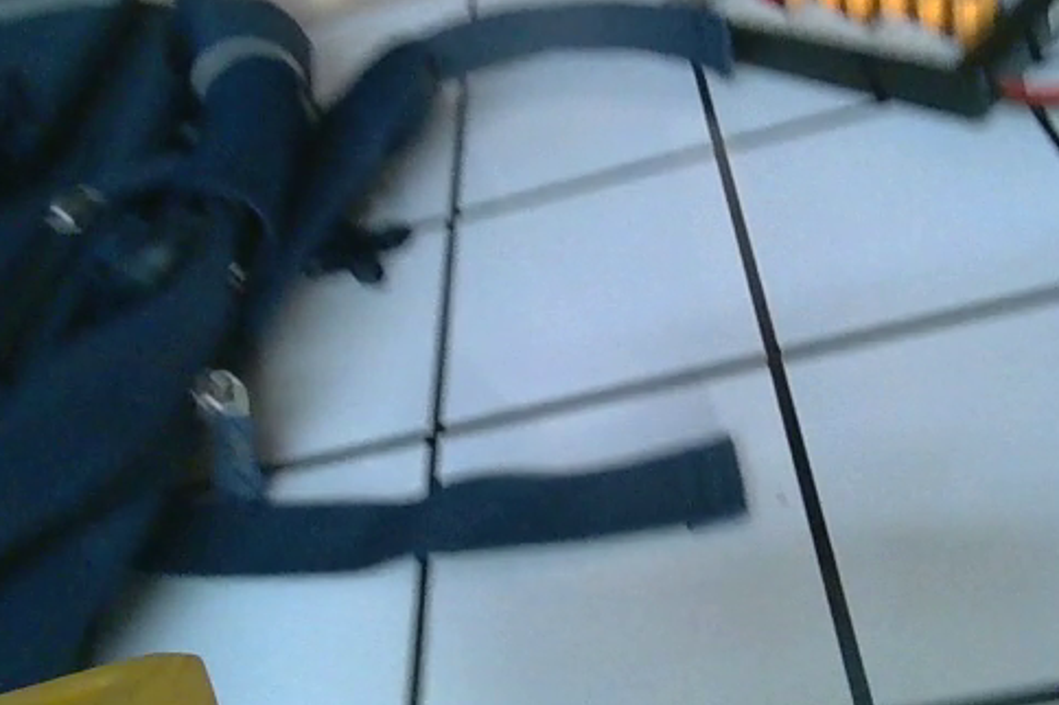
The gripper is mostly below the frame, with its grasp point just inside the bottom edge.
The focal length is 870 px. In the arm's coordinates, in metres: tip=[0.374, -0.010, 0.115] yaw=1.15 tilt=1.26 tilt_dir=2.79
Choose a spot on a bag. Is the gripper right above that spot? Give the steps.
Bag: at (132, 176)
Spot straight below the gripper: below the picture
Gap right in the picture: about -0.164 m
Gap up in the picture: about 0.200 m
Picture right, in the arm's axes = (cos(yaw), sin(yaw)) = (cos(1.15), sin(1.15)) = (0.408, 0.913)
Picture up, in the arm's axes = (-sin(yaw), cos(yaw)) = (-0.913, 0.408)
Move = gap right * picture right + gap up * picture up = -0.164 * (0.408, 0.913) + 0.200 * (-0.913, 0.408) = (-0.250, -0.068) m
Goal = tip + move = (0.374, -0.010) + (-0.250, -0.068) = (0.124, -0.078) m
Length of the move = sqrt((-0.250)^2 + (-0.068)^2) = 0.259 m
Lined up (within 0.02 m)? 0.259 >= 0.02, so no
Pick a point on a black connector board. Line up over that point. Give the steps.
Black connector board: at (902, 22)
Spot straight below the gripper: below the picture
Gap right in the picture: about 0.088 m
Gap up in the picture: about 0.250 m
Picture right, in the arm's axes = (cos(yaw), sin(yaw)) = (cos(1.15), sin(1.15)) = (0.408, 0.913)
Picture up, in the arm's axes = (-sin(yaw), cos(yaw)) = (-0.913, 0.408)
Move = gap right * picture right + gap up * picture up = 0.088 * (0.408, 0.913) + 0.250 * (-0.913, 0.408) = (-0.192, 0.182) m
Goal = tip + move = (0.374, -0.010) + (-0.192, 0.182) = (0.182, 0.172) m
Length of the move = sqrt((-0.192)^2 + 0.182^2) = 0.265 m
Lined up already (within 0.02 m)? 0.265 >= 0.02, so no
